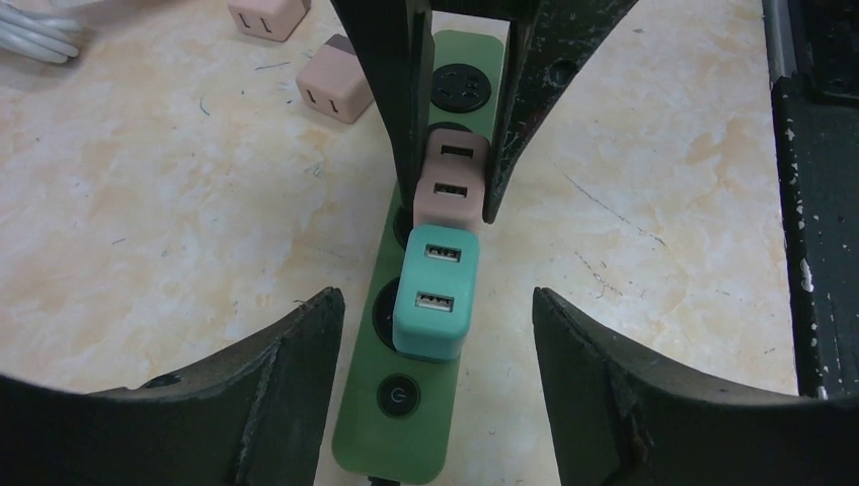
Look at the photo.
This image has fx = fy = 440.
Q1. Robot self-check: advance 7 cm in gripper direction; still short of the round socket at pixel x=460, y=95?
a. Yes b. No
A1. a

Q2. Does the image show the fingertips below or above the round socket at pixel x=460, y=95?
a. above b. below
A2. b

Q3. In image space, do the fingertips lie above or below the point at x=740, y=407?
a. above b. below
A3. a

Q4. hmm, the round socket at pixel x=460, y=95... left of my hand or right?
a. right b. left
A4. a

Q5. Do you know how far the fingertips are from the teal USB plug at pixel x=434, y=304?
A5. 0.4 cm

